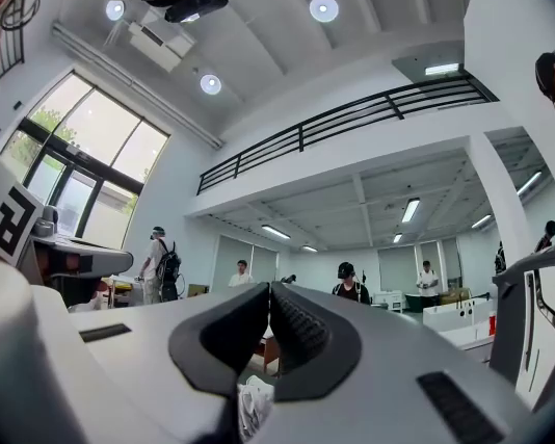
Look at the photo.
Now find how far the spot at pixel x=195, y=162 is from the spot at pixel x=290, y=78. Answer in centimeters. Roughly 345.0cm.
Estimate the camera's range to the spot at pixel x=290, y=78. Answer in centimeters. Roughly 304.9cm.
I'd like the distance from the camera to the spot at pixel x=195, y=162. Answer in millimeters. Roughly 3906mm.
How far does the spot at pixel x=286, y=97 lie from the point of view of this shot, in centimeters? Roughly 299.2cm.
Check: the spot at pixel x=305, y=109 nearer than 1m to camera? No.
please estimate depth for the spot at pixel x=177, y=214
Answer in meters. Roughly 3.457m.
